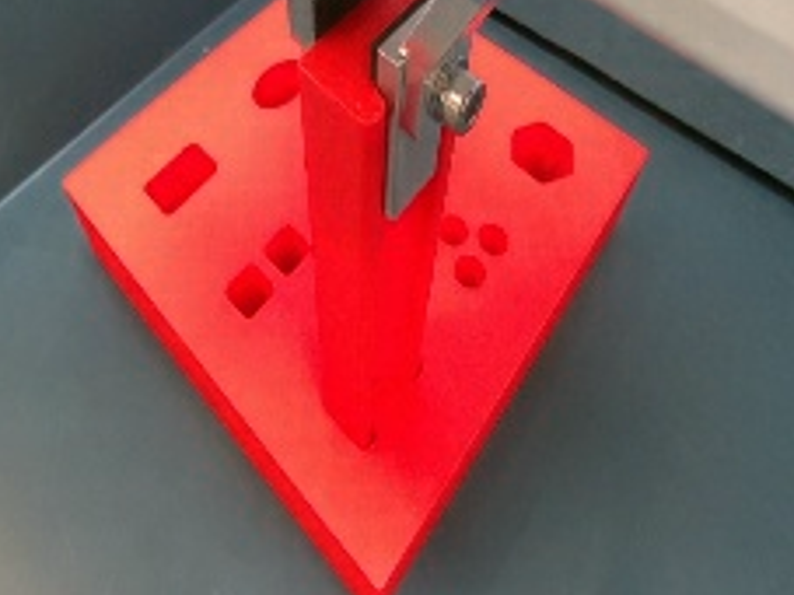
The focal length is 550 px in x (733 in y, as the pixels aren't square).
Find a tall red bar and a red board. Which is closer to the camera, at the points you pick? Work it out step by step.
Tall red bar: pixel (372, 271), depth ≈ 15.8 cm
Red board: pixel (197, 208), depth ≈ 28.3 cm
Comparison: 15.8 < 28.3
Closer: tall red bar
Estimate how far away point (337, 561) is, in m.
0.24
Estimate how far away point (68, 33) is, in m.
0.36
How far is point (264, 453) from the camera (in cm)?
23.7
